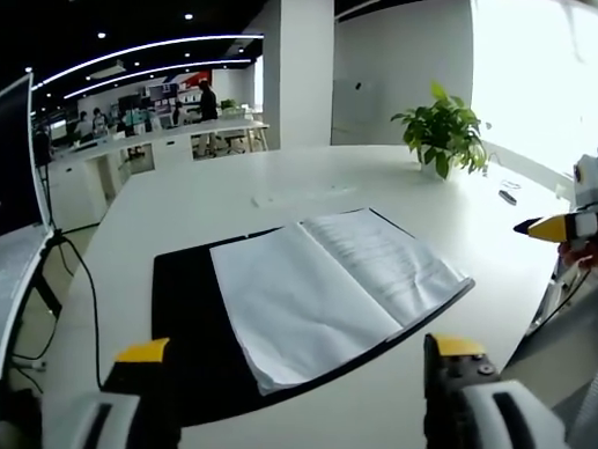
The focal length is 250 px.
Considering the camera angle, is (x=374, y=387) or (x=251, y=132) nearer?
(x=374, y=387)

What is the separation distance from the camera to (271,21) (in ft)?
7.563

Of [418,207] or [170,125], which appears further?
[170,125]

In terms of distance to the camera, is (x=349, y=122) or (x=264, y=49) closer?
(x=264, y=49)

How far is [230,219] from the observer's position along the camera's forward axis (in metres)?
0.534

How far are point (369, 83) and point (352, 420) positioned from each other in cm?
359.6

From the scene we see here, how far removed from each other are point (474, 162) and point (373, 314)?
0.880m

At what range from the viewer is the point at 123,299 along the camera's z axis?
11.94 inches

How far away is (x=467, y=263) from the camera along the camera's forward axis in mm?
389

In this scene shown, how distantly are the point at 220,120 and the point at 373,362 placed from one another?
3571mm

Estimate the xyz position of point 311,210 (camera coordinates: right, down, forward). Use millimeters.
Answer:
(30, -34, 578)

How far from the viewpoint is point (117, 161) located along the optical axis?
2.529 m

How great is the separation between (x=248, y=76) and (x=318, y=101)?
4431 mm

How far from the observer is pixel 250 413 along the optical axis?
184 millimetres

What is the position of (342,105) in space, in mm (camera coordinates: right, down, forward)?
(674, -1825, 3398)

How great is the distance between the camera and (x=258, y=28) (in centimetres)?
381.6

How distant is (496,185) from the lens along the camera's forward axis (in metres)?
0.886

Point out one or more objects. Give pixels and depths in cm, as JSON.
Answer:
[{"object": "potted plant", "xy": [445, 138], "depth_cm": 73.1}]
